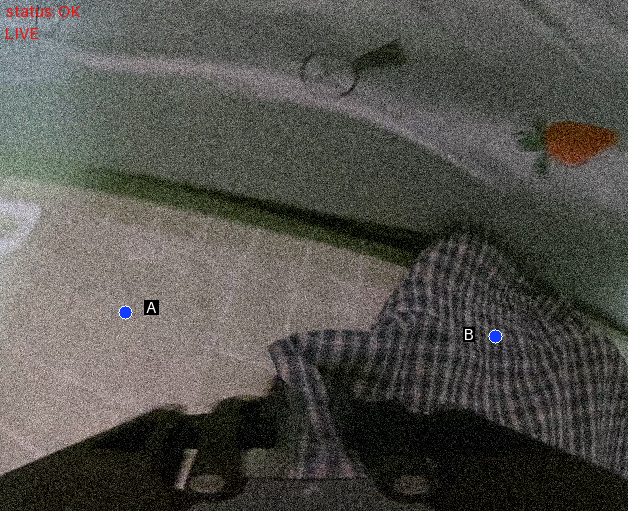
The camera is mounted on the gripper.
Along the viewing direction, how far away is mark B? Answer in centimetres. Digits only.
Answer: 18.8
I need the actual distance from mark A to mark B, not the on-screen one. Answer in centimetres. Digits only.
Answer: 22.4
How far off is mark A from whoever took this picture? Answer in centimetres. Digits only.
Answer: 18.3
